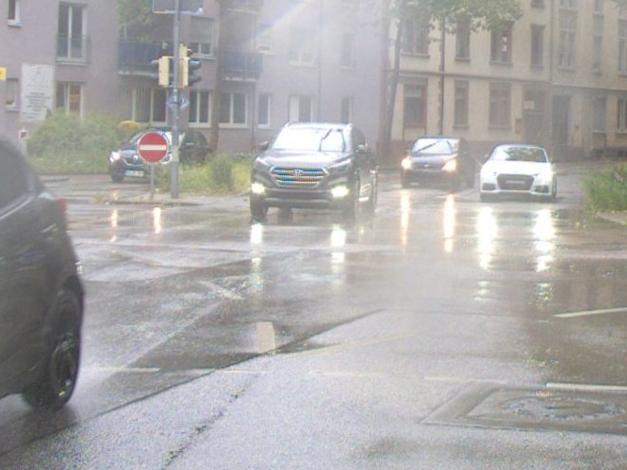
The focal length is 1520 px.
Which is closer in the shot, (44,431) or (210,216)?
(44,431)

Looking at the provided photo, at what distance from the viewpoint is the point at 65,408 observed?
811 cm

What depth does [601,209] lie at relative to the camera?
105ft

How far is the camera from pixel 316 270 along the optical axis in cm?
2660

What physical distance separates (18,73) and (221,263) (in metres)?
27.0

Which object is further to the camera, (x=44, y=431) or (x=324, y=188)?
(x=324, y=188)

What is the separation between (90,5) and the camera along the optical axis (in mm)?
57856

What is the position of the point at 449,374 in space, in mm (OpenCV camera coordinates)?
(822, 802, 9245)

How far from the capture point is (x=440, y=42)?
250 ft

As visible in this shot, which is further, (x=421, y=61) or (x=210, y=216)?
(x=421, y=61)

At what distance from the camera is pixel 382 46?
72579mm

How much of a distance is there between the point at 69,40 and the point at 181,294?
28668 mm

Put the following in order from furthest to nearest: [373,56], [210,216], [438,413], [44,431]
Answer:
[373,56], [210,216], [438,413], [44,431]

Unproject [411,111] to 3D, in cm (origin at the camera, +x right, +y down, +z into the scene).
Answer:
(486, -584, 7562)

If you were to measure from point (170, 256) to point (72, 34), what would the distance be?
28.5 metres

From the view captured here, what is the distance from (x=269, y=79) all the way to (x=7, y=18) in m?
14.4

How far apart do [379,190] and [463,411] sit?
2190 cm

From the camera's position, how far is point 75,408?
322 inches

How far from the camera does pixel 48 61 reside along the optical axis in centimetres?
5647

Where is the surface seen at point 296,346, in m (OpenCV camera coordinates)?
(-0.11, 0.69, 10.14)

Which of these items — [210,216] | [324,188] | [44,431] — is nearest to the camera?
[44,431]

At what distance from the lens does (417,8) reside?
64613 mm

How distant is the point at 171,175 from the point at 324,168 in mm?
4895
